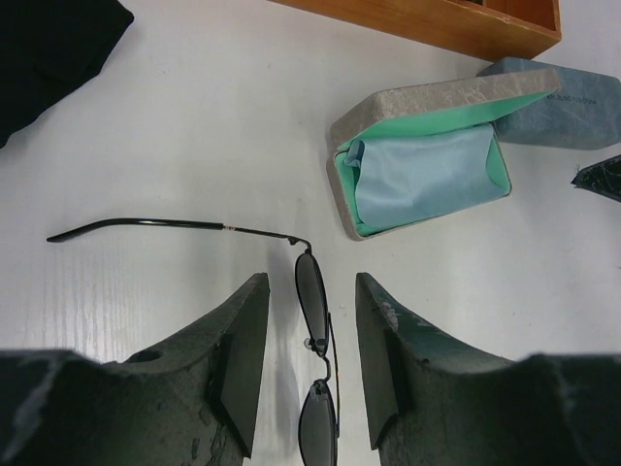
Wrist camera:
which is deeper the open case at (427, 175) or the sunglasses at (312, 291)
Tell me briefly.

The open case, by depth.

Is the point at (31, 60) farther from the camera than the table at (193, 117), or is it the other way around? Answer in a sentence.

The table at (193, 117) lies farther out.

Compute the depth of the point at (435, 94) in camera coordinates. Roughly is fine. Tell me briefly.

22 cm from the camera.

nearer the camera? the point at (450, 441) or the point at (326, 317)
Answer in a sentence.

The closer one is the point at (450, 441).

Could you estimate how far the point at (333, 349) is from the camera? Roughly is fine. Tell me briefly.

Maybe 26 cm.

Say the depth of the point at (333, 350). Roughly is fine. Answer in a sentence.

The camera is 26 cm from the point at (333, 350).

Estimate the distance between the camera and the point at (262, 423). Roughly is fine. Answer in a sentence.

It's about 24 cm away.

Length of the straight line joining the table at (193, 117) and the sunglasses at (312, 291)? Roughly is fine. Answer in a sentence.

That's roughly 14 cm.

